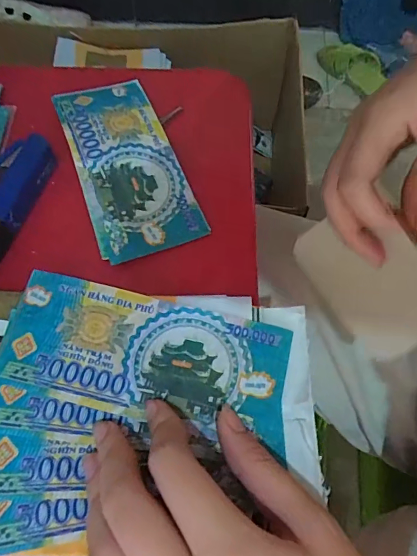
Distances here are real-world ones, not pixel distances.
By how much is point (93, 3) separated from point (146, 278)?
3.904ft

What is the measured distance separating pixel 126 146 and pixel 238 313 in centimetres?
13.7

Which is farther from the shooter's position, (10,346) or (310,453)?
(10,346)

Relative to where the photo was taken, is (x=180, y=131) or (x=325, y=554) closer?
(x=325, y=554)

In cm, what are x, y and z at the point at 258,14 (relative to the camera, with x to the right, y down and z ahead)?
(13.0, -69.2, 112.8)

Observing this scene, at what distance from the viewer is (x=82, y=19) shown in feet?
3.458

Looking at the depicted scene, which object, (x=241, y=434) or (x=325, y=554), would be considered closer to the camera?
(x=325, y=554)

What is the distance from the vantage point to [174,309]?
230 mm

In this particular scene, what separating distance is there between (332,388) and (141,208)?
21.9 centimetres

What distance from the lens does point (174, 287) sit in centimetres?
24.2

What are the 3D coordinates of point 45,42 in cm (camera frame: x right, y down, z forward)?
(-27.6, -39.8, 72.6)

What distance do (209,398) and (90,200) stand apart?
0.467ft

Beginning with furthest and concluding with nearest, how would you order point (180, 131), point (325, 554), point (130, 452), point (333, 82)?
point (333, 82)
point (180, 131)
point (130, 452)
point (325, 554)

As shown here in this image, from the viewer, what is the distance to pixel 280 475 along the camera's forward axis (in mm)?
176

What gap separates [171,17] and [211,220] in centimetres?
112.0

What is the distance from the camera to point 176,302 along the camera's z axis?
0.763ft

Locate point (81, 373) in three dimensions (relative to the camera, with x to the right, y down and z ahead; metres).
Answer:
(-0.063, 0.048, 0.214)

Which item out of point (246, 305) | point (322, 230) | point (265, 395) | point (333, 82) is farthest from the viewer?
point (333, 82)

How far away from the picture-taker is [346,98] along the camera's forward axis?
39.89 inches

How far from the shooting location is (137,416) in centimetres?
21.1

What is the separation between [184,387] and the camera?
0.215 m

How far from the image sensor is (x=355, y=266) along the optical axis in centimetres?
26.7

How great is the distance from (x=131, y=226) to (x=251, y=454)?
0.483 ft
